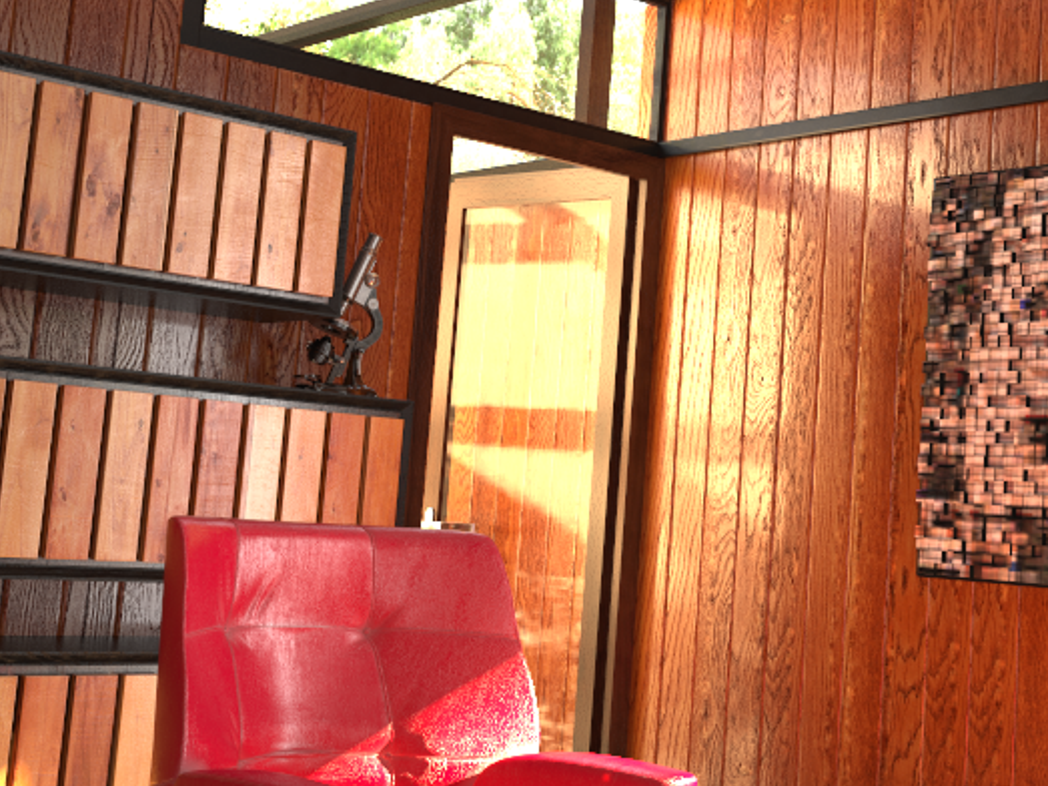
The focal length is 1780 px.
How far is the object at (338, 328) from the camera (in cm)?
375.4
